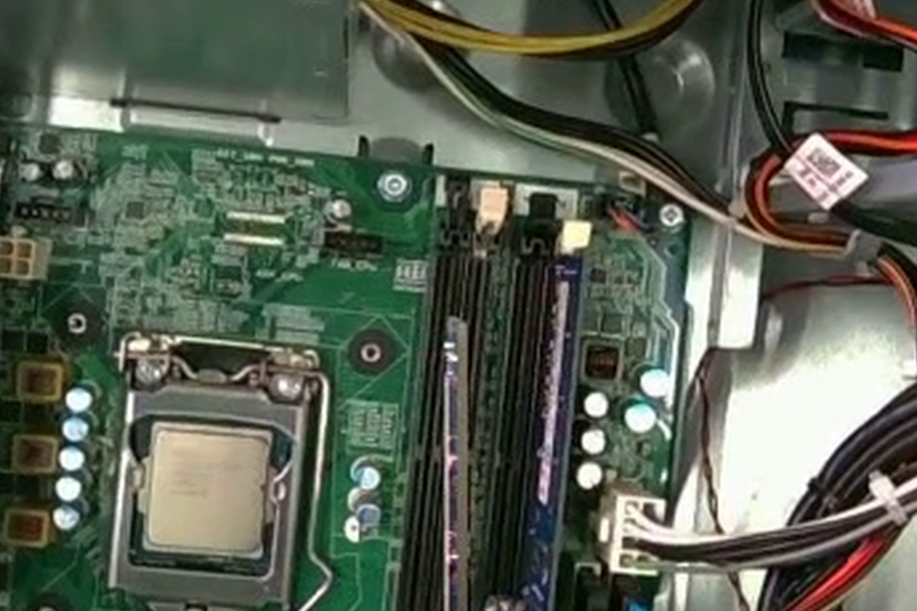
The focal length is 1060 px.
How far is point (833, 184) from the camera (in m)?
0.210
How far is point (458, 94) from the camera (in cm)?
26.9
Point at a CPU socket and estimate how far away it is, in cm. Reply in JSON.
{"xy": [227, 418], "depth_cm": 26.5}
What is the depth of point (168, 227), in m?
0.270
